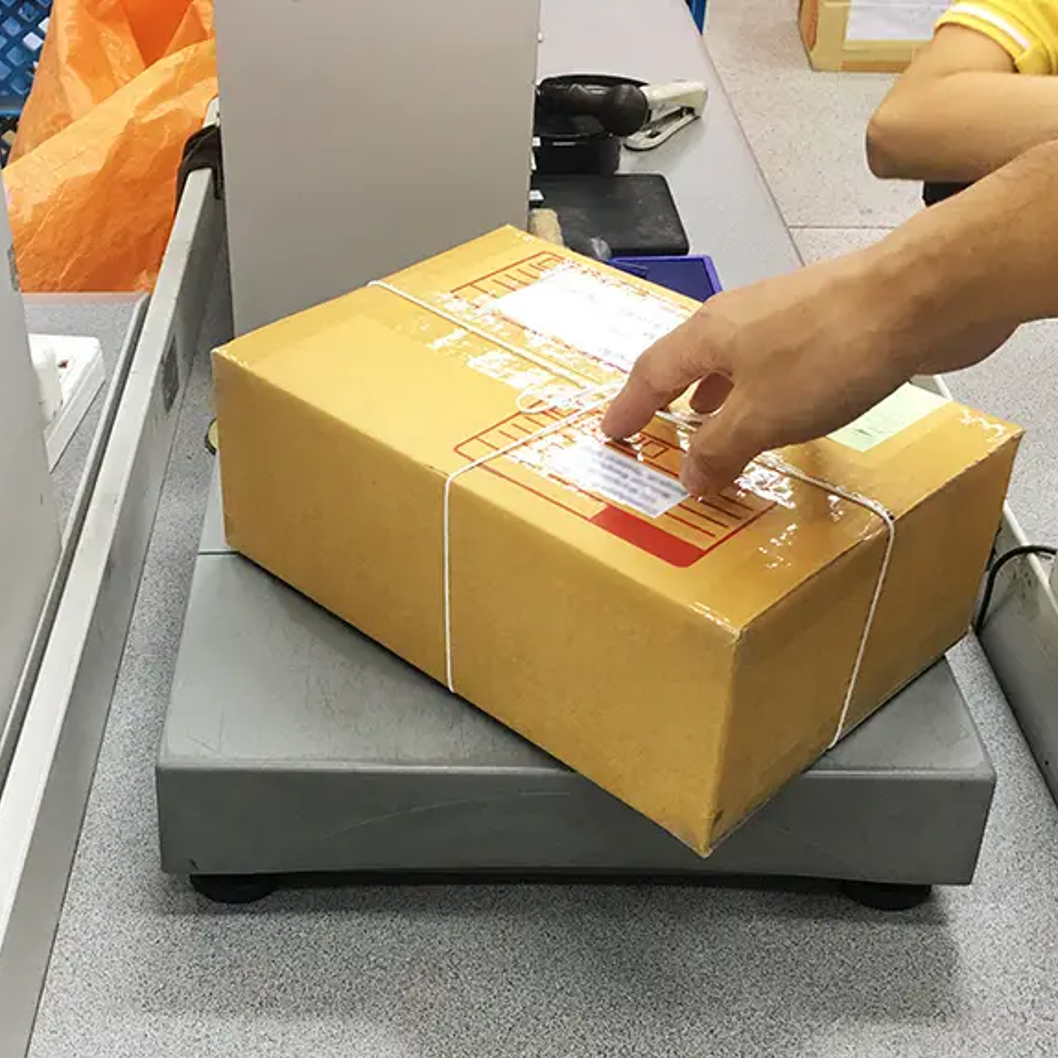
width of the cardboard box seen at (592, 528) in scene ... 19cm
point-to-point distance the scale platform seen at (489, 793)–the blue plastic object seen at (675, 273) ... 50cm
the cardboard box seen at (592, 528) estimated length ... 33cm
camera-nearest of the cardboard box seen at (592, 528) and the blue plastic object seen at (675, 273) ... The cardboard box
